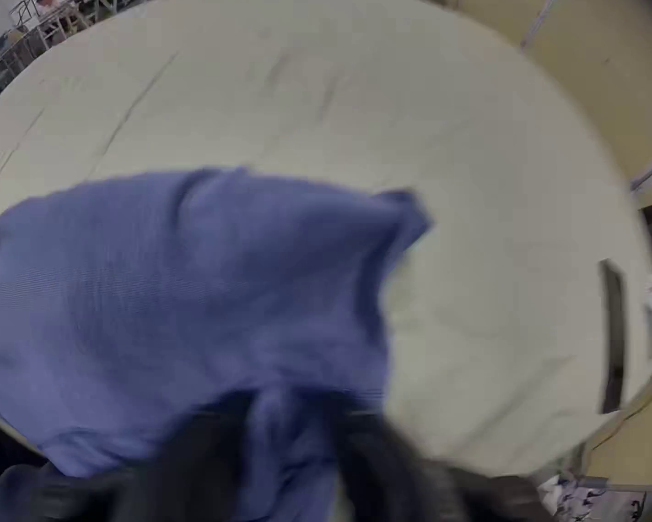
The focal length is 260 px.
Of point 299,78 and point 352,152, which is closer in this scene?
point 352,152

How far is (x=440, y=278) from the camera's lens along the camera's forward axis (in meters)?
0.145

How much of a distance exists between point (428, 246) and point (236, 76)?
0.738 feet

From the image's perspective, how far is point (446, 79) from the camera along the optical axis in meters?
0.249

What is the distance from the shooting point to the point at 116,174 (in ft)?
0.473

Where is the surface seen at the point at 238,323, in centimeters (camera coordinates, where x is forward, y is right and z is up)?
(15.6, -5.6, -4.0)

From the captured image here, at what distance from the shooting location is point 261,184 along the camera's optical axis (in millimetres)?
177

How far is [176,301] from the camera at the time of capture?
5.90 inches

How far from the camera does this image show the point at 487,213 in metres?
0.172

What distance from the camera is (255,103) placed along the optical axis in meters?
0.182

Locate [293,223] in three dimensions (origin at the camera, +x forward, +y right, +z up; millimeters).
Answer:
(167, -20, 25)

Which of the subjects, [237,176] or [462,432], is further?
[237,176]

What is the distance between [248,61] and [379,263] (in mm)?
242

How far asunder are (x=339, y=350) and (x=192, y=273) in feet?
0.357

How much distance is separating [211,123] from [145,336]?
16.4 centimetres

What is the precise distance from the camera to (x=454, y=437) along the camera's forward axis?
0.112 metres

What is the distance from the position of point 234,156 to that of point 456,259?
0.158 meters

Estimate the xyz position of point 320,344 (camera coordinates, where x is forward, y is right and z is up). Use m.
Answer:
(0.158, -0.003, -0.053)

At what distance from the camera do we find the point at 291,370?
0.149 m

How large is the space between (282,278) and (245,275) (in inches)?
0.94
